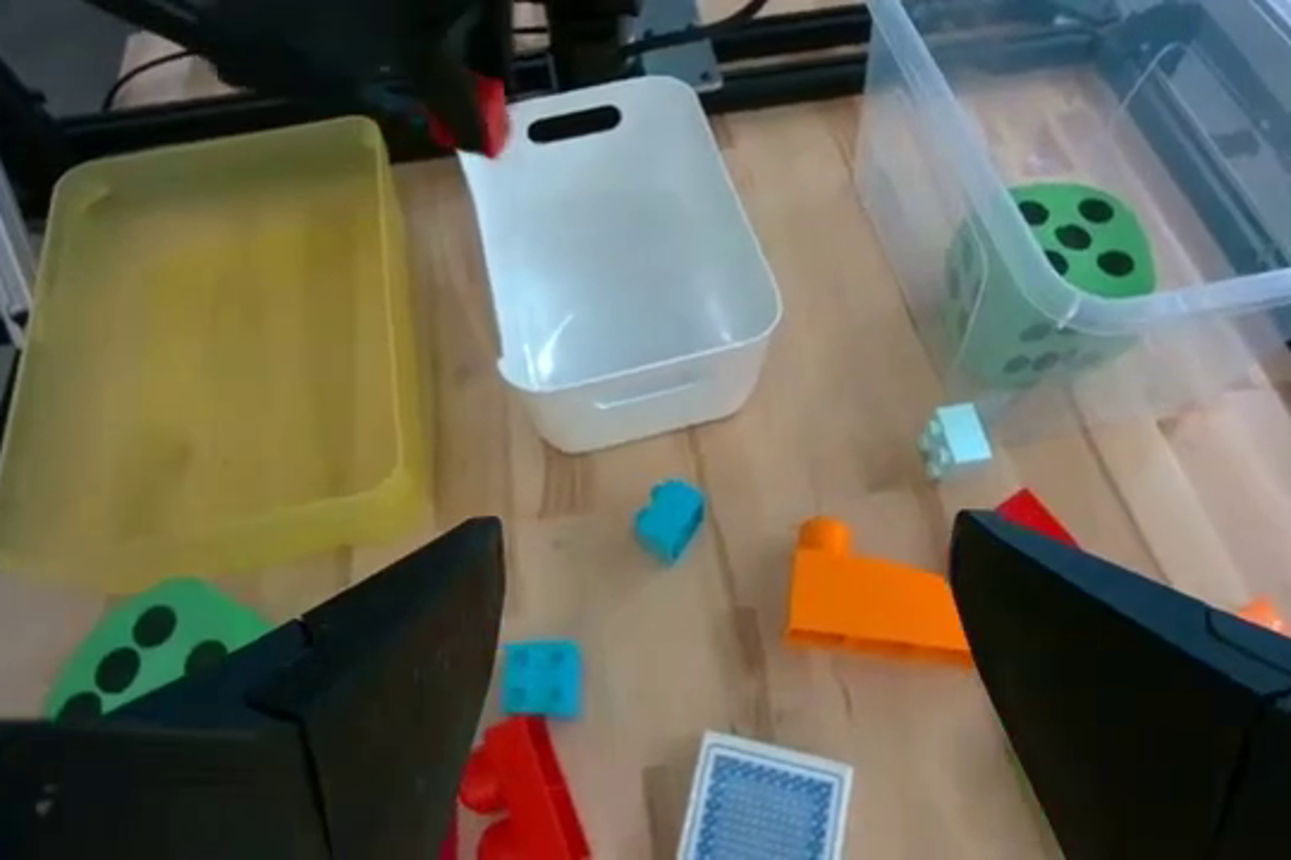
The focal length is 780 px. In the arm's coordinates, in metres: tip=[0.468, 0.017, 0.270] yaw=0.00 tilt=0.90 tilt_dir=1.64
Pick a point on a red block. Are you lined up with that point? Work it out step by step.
Red block: at (493, 115)
Going straight down, the gripper lands at: (748, 777)
Offset right in the image ≈ -0.102 m
Offset up in the image ≈ 0.259 m
Image right, in the arm's axes = (cos(yaw), sin(yaw)) = (cos(0.00), sin(0.00)) = (1.000, 0.000)
Image up, in the arm's axes = (-sin(yaw), cos(yaw)) = (0.000, 1.000)
Move = offset right × image right + offset up × image up = -0.102 × (1.000, 0.000) + 0.259 × (0.000, 1.000) = (-0.102, 0.259) m
New position = tip + move = (0.468, 0.017) + (-0.102, 0.259) = (0.366, 0.276) m
Length of the move = √((-0.102)² + 0.259²) = 0.278 m
Lined up (within 0.02 m)? 0.278 ≥ 0.02, so no
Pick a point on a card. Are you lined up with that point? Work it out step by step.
Card: at (766, 801)
Going straight down, the gripper lands at: (748, 777)
Offset right in the image ≈ 0.007 m
Offset up in the image ≈ -0.009 m
Image right, in the arm's axes = (cos(yaw), sin(yaw)) = (cos(0.00), sin(0.00)) = (1.000, 0.000)
Image up, in the arm's axes = (-sin(yaw), cos(yaw)) = (0.000, 1.000)
Move = offset right × image right + offset up × image up = 0.007 × (1.000, 0.000) + (-0.009) × (0.000, 1.000) = (0.007, -0.009) m
New position = tip + move = (0.468, 0.017) + (0.007, -0.009) = (0.475, 0.008) m
Length of the move = √(0.007² + (-0.009)²) = 0.011 m
Lined up (within 0.02 m)? 0.011 < 0.02, so yes
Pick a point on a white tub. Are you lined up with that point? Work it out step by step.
White tub: at (632, 263)
Going straight down, the gripper lands at: (748, 777)
Offset right in the image ≈ -0.059 m
Offset up in the image ≈ 0.294 m
Image right, in the arm's axes = (cos(yaw), sin(yaw)) = (cos(0.00), sin(0.00)) = (1.000, 0.000)
Image up, in the arm's axes = (-sin(yaw), cos(yaw)) = (0.000, 1.000)
Move = offset right × image right + offset up × image up = -0.059 × (1.000, 0.000) + 0.294 × (0.000, 1.000) = (-0.059, 0.294) m
New position = tip + move = (0.468, 0.017) + (-0.059, 0.294) = (0.409, 0.311) m
Length of the move = √((-0.059)² + 0.294²) = 0.300 m
Lined up (within 0.02 m)? 0.300 ≥ 0.02, so no
